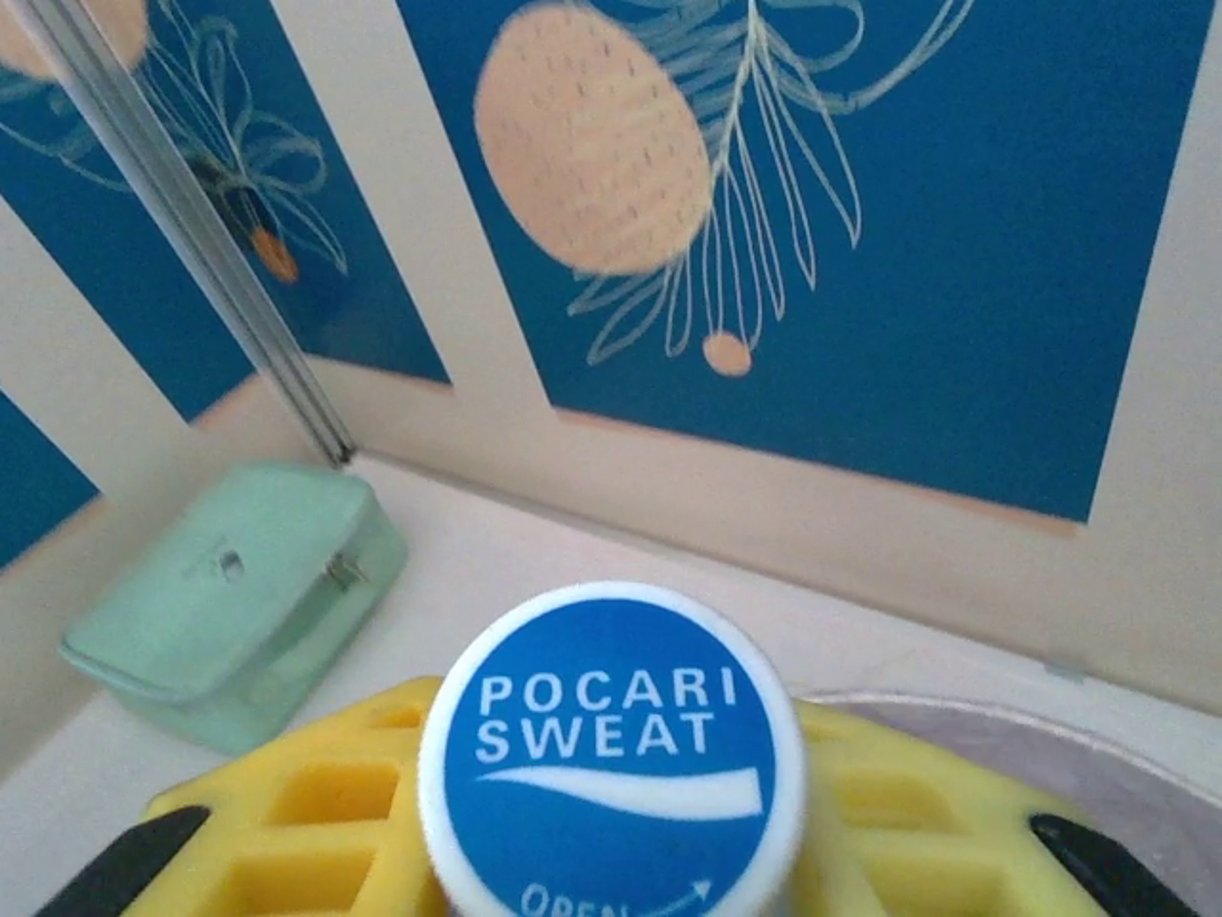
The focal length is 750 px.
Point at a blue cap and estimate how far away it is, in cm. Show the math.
Position in the image: (613, 763)
Edges: (421, 749), (802, 749)
Apparent size = 802 - 421 = 381 px
Actual size: about 3.1 cm
Depth = focal length * actual size / apparent size = 750 * 3.1 / 381 = 6.1 cm
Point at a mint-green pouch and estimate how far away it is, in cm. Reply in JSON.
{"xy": [231, 619], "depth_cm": 63.1}
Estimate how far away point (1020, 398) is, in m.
0.413
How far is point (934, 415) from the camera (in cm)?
45.2
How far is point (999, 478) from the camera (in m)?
0.457
